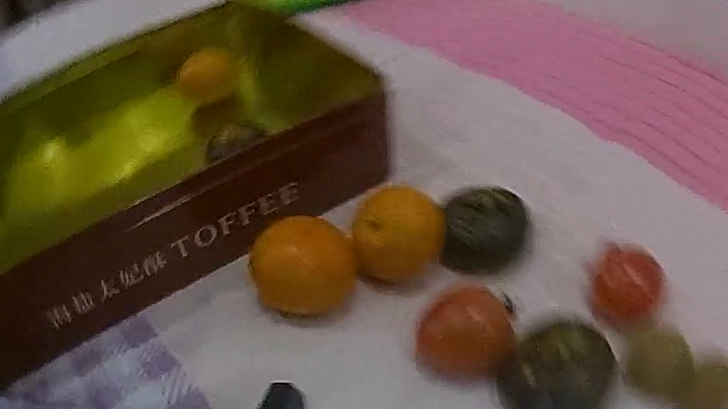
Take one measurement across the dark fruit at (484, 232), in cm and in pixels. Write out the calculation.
True size ≈ 3.7 cm
Opposite edges: (483, 272), (487, 187)
Size in pixels = √((487 - 483)² + (272 - 187)²) = 85 px
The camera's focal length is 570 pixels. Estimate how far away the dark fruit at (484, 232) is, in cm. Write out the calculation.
Depth = focal length · true size / size in pixels = 570 · 3.7 / 85 = 24.8 cm
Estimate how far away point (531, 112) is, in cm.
32.4
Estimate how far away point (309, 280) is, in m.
0.202
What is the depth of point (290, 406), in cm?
10.9
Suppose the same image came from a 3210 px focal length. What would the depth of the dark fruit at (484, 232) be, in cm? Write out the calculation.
Depth = focal length · true size / size in pixels = 3210 · 3.7 / 85 = 139.7 cm
